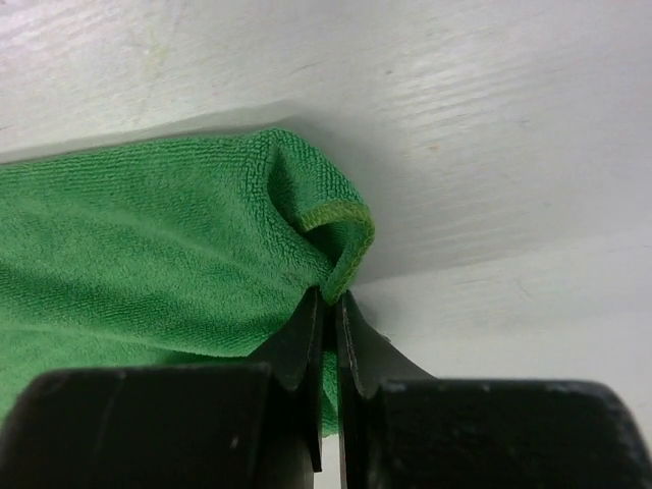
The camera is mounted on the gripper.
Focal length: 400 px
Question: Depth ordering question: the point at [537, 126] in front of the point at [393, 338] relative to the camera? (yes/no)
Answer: yes

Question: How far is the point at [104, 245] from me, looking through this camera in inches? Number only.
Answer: 5.5

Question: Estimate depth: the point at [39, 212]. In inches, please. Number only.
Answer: 5.2

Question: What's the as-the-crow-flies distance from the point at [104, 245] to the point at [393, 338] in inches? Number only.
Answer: 4.7

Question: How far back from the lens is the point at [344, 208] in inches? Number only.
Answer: 4.7

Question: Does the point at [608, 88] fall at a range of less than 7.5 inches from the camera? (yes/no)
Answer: yes

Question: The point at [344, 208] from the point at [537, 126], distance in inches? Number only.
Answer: 2.5

